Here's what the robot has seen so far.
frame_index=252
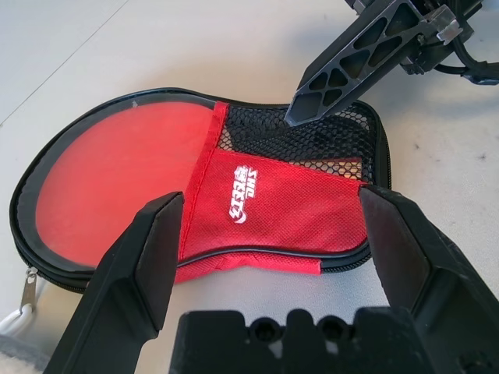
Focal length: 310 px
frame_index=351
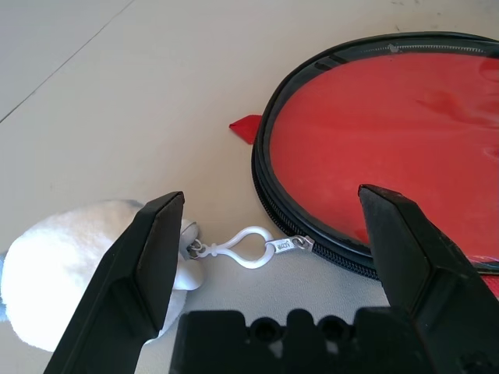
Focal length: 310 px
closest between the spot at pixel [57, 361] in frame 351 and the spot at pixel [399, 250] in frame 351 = The spot at pixel [57, 361] in frame 351.
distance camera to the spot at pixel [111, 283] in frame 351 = 8 centimeters.
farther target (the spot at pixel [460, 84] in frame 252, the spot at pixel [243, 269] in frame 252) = The spot at pixel [460, 84] in frame 252.
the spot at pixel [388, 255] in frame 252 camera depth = 10 centimeters.
